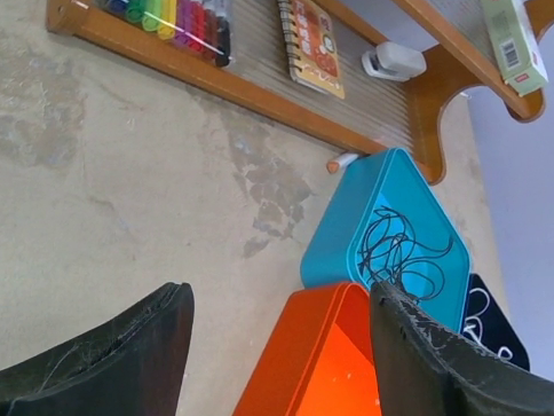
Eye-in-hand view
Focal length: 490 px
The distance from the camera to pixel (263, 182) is 436 mm.
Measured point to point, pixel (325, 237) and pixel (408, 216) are 173 mm apart.
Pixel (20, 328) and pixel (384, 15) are 535 mm apart.
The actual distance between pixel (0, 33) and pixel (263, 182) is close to 220 mm.
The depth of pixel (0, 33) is 302 mm.
